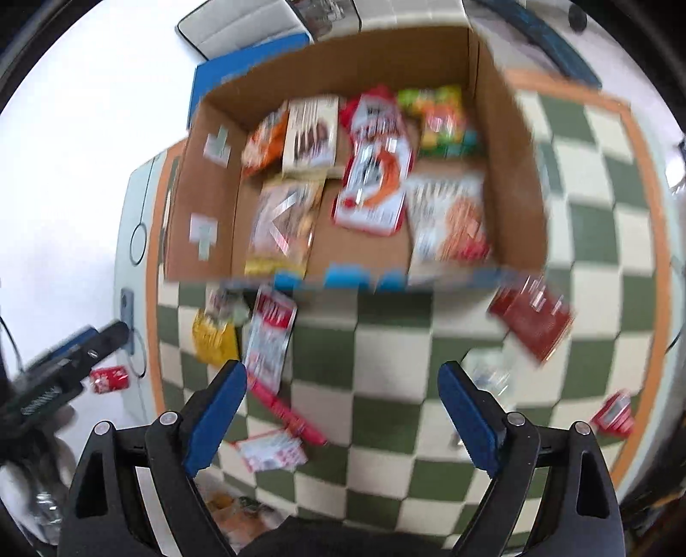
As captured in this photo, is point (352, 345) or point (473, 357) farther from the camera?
point (352, 345)

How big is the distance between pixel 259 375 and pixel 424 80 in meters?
0.41

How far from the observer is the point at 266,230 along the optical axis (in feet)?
0.86

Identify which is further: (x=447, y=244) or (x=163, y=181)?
(x=163, y=181)

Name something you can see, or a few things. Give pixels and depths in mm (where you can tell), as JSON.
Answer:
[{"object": "small red packet", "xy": [613, 413]}, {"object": "clear wrapper", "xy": [489, 372]}, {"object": "cookie pack", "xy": [450, 218], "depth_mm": 210}, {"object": "cardboard box", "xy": [206, 201], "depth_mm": 282}, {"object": "red-and-white pack", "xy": [373, 180], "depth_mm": 252}, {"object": "dark red pack", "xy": [532, 319], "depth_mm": 208}]

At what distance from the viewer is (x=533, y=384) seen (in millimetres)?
205

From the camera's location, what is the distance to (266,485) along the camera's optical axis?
0.32 metres

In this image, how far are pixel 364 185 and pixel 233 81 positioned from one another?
0.704ft

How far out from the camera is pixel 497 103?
143 millimetres

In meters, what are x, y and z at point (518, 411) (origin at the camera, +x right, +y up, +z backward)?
(0.187, -0.125, -0.209)

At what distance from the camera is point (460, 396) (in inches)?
3.43

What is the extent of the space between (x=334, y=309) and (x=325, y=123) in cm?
20.8

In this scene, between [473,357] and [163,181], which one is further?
[163,181]

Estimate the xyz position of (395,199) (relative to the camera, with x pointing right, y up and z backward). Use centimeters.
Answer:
(5.5, 9.0, -24.5)

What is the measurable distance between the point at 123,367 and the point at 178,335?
12.48 inches

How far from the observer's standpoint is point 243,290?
323 mm

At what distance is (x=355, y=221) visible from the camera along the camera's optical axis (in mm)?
259

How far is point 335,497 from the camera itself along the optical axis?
27.7cm
